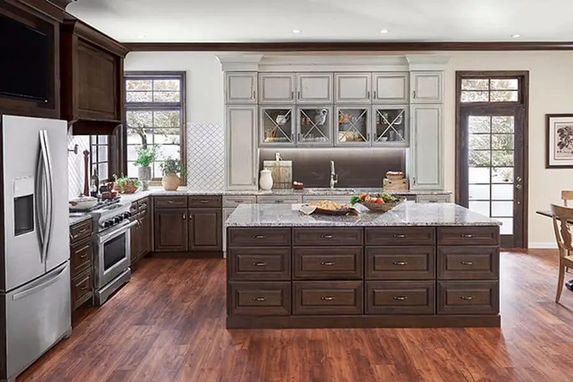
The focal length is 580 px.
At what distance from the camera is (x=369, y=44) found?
7.59 metres

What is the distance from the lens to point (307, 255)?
4449 millimetres

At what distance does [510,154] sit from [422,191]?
1.47m

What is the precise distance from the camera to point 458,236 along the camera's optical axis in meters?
4.46

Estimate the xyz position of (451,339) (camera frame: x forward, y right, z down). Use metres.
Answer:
(4.20, 1.19, 1.07)

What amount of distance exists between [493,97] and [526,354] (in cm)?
479

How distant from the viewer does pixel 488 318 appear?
177 inches

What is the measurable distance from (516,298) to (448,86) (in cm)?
344

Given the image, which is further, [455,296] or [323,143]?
[323,143]

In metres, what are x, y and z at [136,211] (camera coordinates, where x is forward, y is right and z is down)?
(6.71, -1.73, 0.23)

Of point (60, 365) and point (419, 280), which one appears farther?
point (419, 280)

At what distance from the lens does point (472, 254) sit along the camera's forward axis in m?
4.47

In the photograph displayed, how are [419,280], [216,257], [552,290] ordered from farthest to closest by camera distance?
1. [216,257]
2. [552,290]
3. [419,280]

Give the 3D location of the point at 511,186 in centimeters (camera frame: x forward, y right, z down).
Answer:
(793, 306, -6)

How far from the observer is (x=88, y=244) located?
4.99 meters

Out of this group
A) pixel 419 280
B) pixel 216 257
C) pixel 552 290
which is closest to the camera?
pixel 419 280

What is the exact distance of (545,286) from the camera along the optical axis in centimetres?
582

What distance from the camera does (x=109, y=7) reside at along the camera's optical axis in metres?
5.71

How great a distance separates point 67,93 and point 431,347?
11.0ft

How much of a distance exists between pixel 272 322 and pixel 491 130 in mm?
4852

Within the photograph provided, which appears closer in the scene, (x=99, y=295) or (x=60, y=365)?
(x=60, y=365)

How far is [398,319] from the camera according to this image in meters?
4.49

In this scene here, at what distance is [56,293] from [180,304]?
56.5 inches
